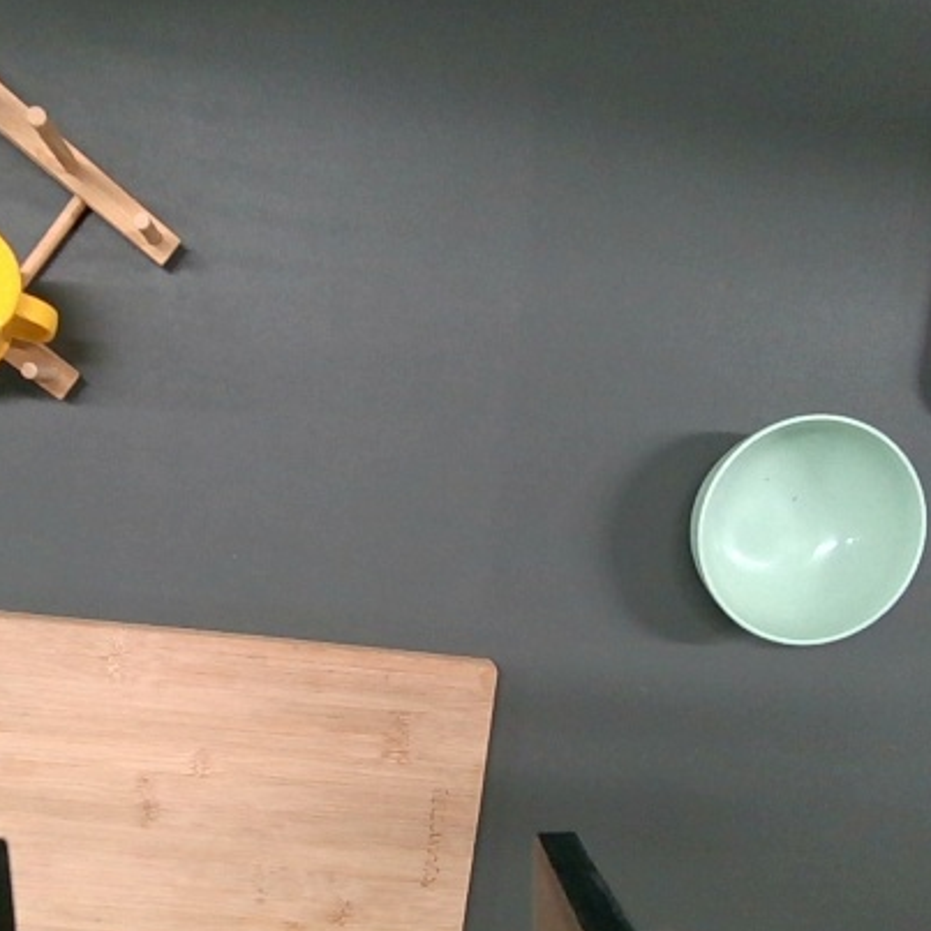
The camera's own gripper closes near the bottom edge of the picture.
Operator: Which way to the bamboo cutting board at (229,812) from the tool tip, left or right?
Robot: Left.
Operator: How far ahead of your fingertips is the bamboo cutting board, counting only the way the gripper faces? A rough figure will do.
Robot: 401 mm.
